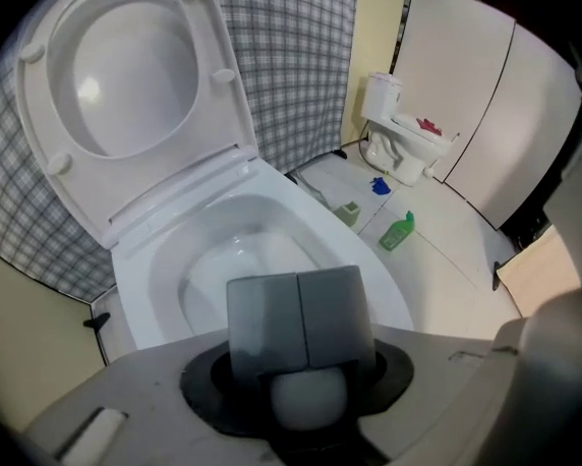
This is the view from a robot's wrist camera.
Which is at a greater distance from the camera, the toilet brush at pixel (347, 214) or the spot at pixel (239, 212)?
The toilet brush at pixel (347, 214).
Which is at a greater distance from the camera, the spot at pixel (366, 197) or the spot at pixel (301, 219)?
The spot at pixel (366, 197).
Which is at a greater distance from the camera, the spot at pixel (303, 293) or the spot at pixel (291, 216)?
The spot at pixel (291, 216).
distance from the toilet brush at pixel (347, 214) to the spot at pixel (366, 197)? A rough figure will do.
30 centimeters.
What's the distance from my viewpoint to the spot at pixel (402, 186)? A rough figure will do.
95 centimeters.
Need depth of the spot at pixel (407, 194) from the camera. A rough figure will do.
90 centimeters.
